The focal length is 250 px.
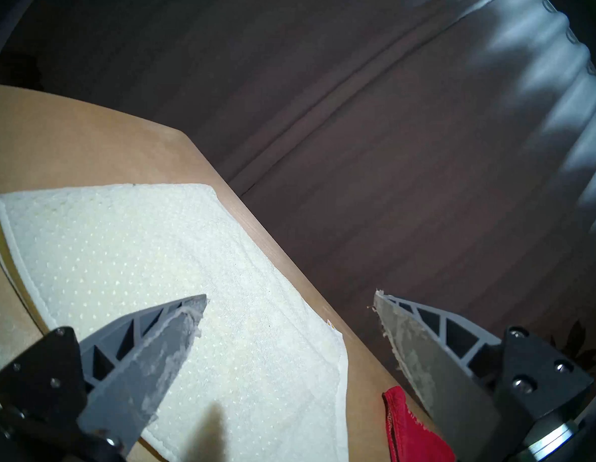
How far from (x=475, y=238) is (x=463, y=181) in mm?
254

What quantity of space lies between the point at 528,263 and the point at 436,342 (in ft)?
4.611

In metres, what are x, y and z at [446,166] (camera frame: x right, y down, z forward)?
(0.626, -0.269, 0.975)

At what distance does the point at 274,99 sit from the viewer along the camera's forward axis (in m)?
0.966

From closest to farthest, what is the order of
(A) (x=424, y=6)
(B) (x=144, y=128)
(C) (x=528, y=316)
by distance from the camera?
(B) (x=144, y=128) → (A) (x=424, y=6) → (C) (x=528, y=316)

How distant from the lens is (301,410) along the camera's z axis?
21.6 cm

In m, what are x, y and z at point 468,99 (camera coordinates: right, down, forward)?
(0.728, -0.561, 0.924)

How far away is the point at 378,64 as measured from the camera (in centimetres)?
91.1

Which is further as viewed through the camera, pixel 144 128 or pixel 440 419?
pixel 144 128

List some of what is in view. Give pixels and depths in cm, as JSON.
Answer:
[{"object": "dotted cream towel", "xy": [124, 261], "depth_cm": 17.9}]

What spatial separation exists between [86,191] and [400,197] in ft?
3.392

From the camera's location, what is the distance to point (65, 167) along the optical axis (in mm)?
180

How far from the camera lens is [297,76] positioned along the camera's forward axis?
94.2 cm

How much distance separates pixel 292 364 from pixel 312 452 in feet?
0.285

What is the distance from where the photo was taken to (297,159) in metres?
1.012

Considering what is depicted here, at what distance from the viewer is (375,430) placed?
0.320 m

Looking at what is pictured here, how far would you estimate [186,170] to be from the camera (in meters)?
0.392
